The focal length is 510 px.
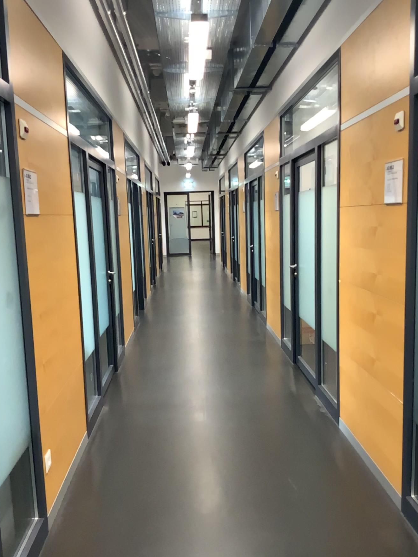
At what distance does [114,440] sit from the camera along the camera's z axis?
3.51 metres

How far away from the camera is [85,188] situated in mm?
3863

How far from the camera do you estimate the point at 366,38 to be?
2808 millimetres

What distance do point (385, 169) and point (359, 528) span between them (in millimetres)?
1810

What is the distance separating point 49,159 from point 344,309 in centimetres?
204

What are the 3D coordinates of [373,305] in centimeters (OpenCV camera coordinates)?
(95, 15, 291)

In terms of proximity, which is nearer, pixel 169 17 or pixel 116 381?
pixel 169 17

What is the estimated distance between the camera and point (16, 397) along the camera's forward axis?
221cm

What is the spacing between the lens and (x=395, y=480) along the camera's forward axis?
267 centimetres

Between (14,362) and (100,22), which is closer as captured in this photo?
(14,362)

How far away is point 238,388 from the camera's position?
4489 millimetres

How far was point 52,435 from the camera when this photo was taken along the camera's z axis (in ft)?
8.86

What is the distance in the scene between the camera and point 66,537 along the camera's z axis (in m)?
2.47

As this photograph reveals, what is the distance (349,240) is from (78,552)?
7.41 feet

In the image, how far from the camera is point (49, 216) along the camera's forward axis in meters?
2.70

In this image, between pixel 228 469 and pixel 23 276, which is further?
pixel 228 469

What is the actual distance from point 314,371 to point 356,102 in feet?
8.36

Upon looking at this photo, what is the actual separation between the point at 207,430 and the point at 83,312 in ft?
4.01

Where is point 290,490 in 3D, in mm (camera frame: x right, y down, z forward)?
(453, 1180, 2812)

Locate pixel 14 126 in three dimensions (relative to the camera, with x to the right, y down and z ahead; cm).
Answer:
(-87, -68, 226)

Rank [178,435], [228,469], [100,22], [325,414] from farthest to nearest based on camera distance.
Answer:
[100,22] → [325,414] → [178,435] → [228,469]

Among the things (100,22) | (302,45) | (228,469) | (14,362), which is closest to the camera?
(14,362)

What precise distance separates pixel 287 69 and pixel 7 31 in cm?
308
